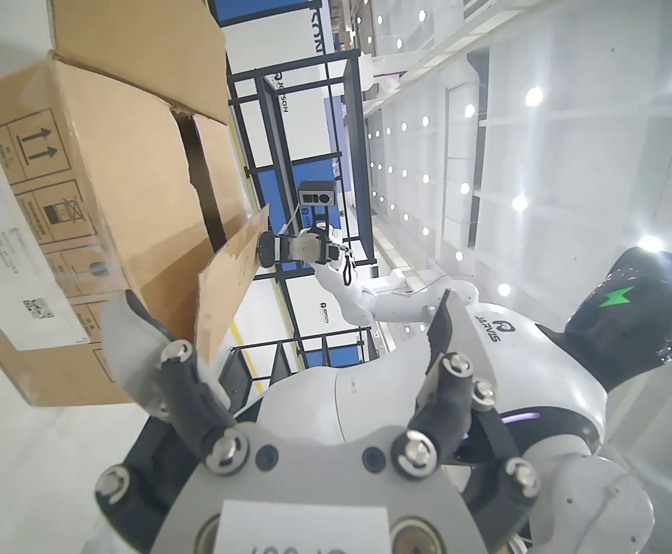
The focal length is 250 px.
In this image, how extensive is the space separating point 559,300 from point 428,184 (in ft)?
10.923

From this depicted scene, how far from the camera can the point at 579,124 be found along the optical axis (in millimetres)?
3166

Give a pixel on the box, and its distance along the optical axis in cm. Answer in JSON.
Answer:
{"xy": [105, 221], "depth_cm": 13.9}

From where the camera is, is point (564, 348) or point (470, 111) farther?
point (470, 111)

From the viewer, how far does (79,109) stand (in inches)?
4.87

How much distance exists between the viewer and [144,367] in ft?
0.249

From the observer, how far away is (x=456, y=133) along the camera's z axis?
480.3 cm

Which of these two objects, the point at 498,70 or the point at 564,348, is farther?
the point at 498,70

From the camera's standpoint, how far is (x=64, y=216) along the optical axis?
13.8 cm

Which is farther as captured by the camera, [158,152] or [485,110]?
[485,110]

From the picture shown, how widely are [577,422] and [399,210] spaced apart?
21.208 ft

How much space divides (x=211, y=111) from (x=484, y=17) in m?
5.440

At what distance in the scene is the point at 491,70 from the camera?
4038 mm

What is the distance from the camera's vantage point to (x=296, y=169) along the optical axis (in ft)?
9.661

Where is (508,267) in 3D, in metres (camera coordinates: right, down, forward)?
(3.382, -0.258, 4.424)

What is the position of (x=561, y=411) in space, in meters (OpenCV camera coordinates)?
(0.344, 0.185, 0.334)

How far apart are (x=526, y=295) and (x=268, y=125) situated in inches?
194.51

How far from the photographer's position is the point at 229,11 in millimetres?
2238
